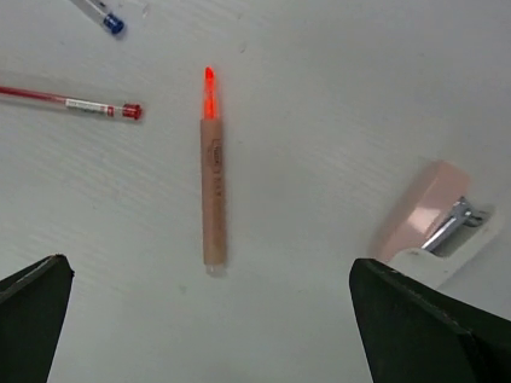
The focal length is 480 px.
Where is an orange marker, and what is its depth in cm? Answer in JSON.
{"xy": [212, 173], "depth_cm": 24.4}
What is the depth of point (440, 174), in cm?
22.2
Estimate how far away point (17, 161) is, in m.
0.26
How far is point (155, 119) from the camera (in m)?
0.25
